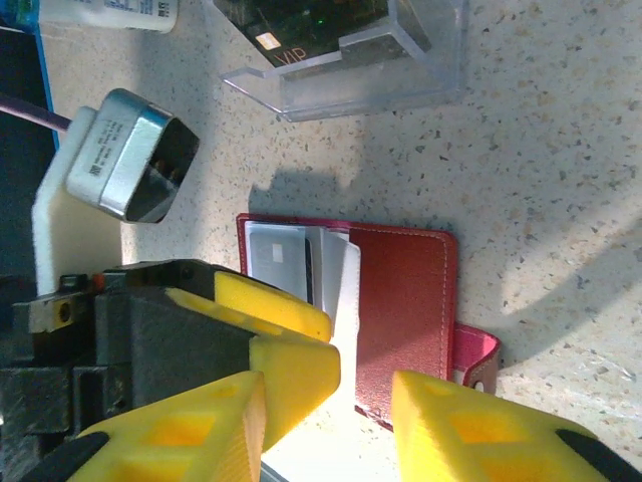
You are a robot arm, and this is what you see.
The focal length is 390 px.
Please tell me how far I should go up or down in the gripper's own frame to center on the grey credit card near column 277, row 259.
down 3.9 centimeters
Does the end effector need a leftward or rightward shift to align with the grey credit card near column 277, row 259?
left
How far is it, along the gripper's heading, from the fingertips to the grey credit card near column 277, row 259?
~13.7 centimeters
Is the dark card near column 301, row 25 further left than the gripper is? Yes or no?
yes
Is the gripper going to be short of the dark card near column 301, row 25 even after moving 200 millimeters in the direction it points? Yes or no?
no
